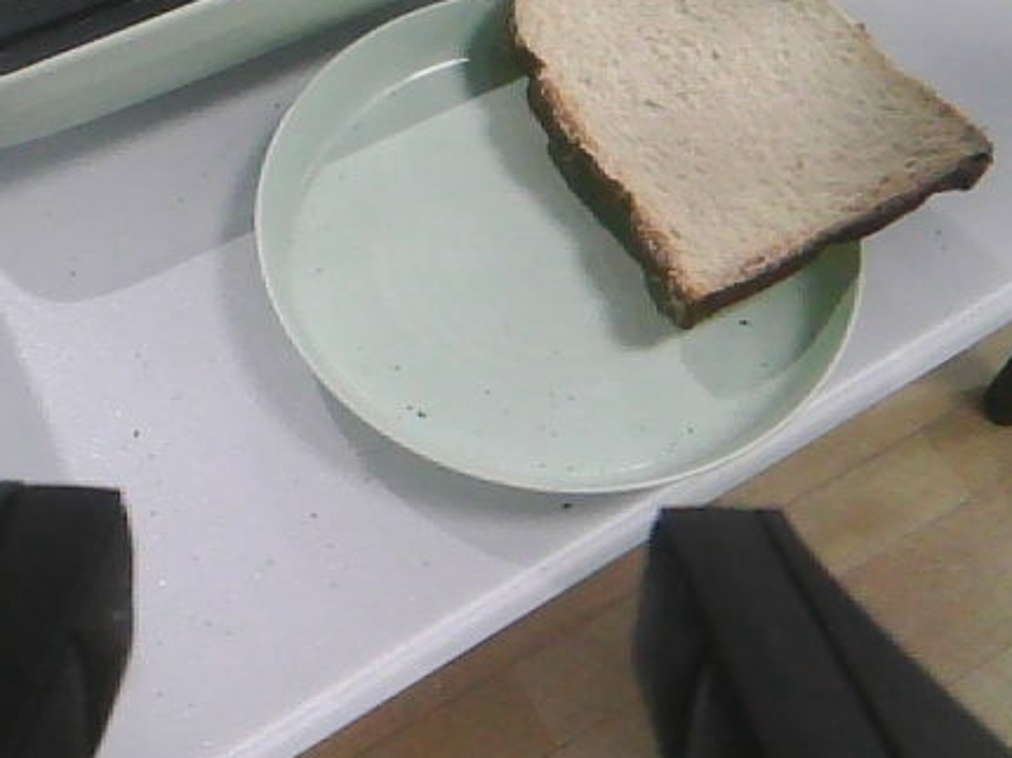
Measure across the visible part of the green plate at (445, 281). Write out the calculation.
True size ≈ 17.7 cm
Edges: (292, 106), (759, 439)
Size in pixels = sqrt((759 - 292)^2 + (439 - 106)^2) = 574 px
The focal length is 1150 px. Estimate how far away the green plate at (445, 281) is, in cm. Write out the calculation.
Distance = focal length * true size / size in pixels = 1150 * 17.7 / 574 = 35.5 cm
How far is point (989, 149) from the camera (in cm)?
34.5
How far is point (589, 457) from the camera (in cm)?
33.4
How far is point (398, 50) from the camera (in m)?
0.395
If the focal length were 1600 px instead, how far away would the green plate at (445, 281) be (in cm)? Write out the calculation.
Distance = focal length * true size / size in pixels = 1600 * 17.7 / 574 = 49.3 cm
